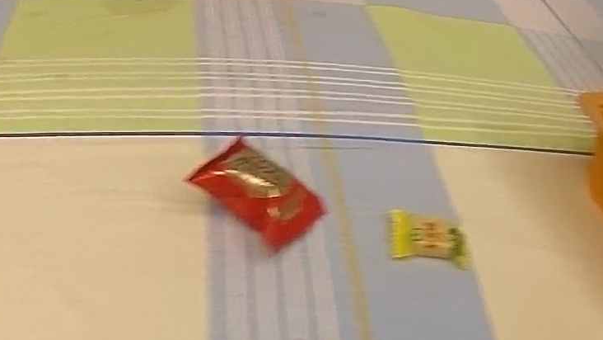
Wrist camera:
**From the viewpoint of someone standing in front of the camera but facing toward the lens, on which side, right or left, does the red snack at (256, 193) sit relative to the yellow snack at (427, 238)?**
right

**If this shot were displayed unmirrored, unlike a selfie preview, is the yellow snack at (427, 238) on the left or right of the red snack at (256, 193)?**
right

